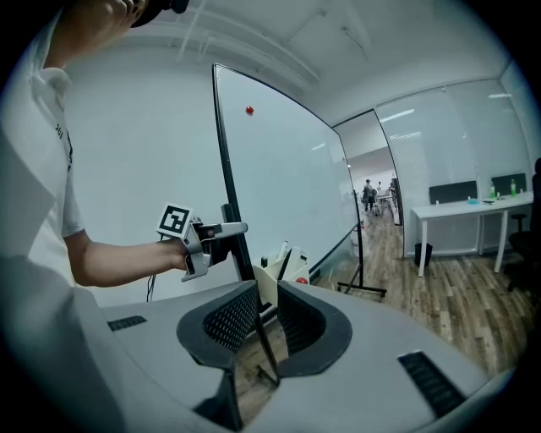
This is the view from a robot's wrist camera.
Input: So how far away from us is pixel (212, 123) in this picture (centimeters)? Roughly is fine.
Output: 96
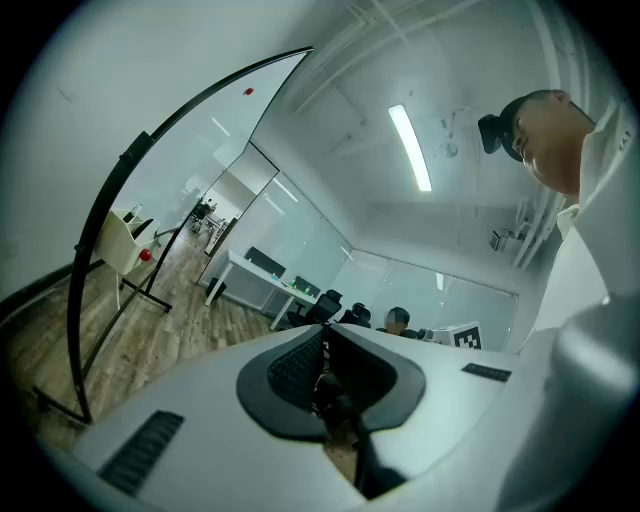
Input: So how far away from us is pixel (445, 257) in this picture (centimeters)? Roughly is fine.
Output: 210
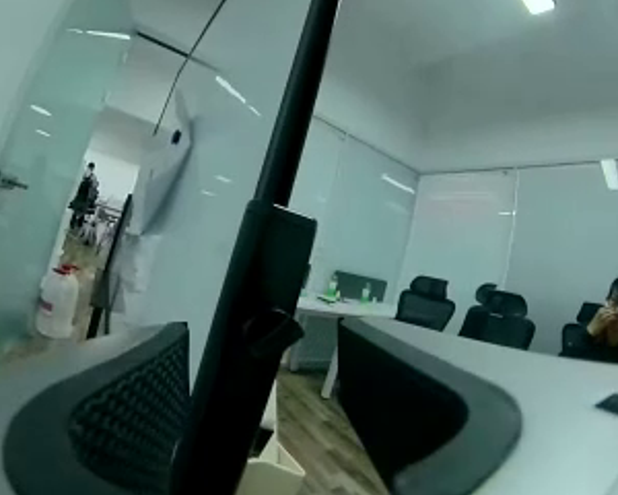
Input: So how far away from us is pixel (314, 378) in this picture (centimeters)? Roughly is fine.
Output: 276
